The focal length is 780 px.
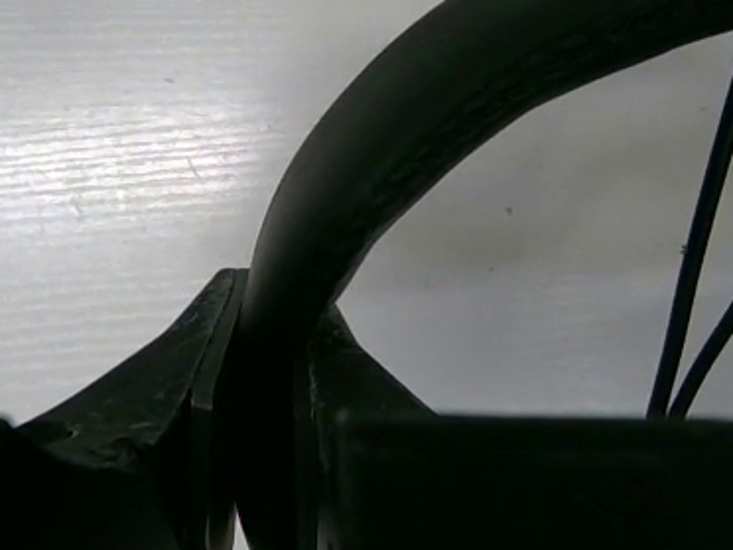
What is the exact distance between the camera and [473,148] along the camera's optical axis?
95 millimetres

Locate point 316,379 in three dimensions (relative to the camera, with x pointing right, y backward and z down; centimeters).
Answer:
(-0.6, -9.6, 1.3)

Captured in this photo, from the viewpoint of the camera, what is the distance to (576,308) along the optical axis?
11.82 inches

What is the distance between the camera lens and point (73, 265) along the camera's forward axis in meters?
0.282

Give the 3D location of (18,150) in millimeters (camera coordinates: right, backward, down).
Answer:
(-128, -272, -45)

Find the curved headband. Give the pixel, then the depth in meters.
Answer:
(519, 4), 0.093 meters

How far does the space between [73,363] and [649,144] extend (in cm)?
23.0

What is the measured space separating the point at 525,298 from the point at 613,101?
8.0 cm

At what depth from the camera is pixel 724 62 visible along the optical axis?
288mm

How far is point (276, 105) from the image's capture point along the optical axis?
0.277 m

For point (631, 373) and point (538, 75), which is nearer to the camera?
point (538, 75)

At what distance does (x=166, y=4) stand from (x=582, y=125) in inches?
6.22

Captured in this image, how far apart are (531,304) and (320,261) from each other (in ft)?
0.688

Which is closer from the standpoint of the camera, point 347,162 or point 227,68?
point 347,162

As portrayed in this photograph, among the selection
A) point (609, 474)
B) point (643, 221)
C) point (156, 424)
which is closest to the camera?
point (609, 474)

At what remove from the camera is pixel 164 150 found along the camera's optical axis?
277 mm

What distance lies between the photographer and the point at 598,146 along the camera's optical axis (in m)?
0.290

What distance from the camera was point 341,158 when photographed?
0.099m
